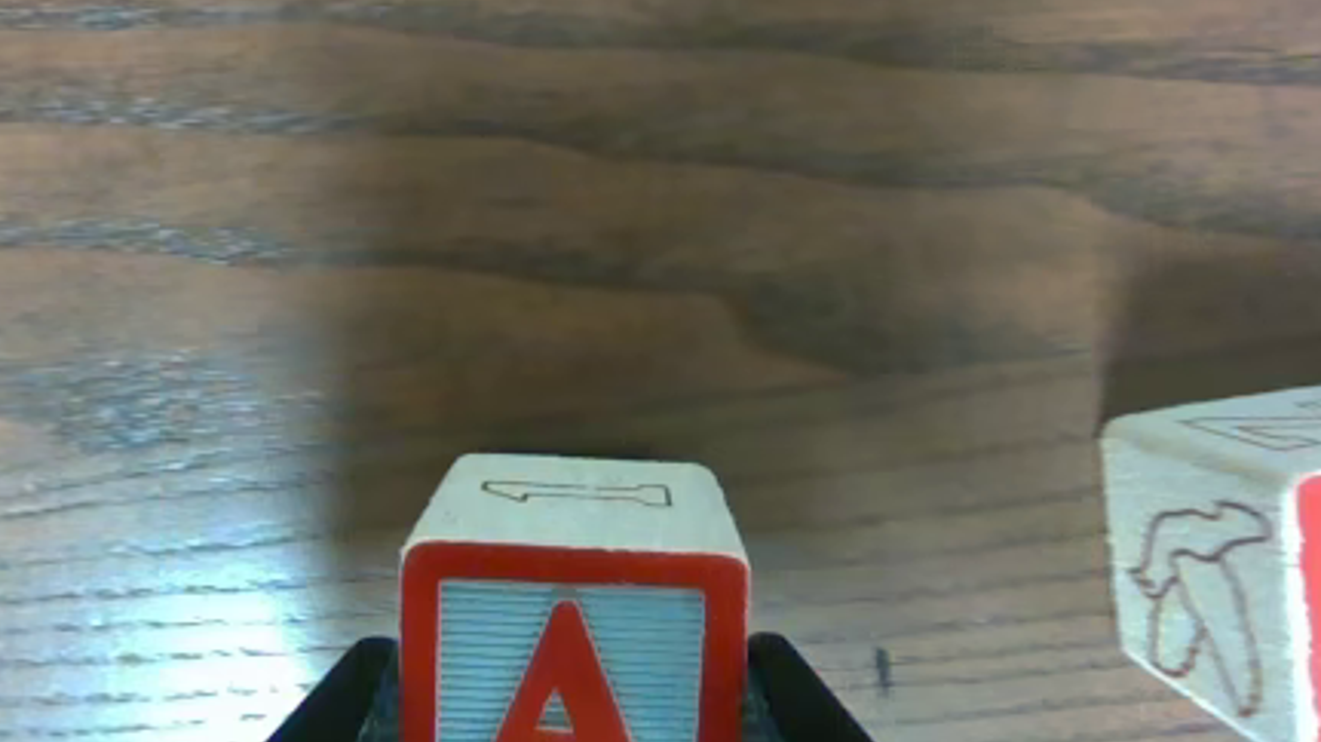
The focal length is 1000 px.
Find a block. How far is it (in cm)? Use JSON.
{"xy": [574, 565], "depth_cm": 8.5}
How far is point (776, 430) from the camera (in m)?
0.117
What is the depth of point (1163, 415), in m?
0.114
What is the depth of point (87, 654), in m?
0.116
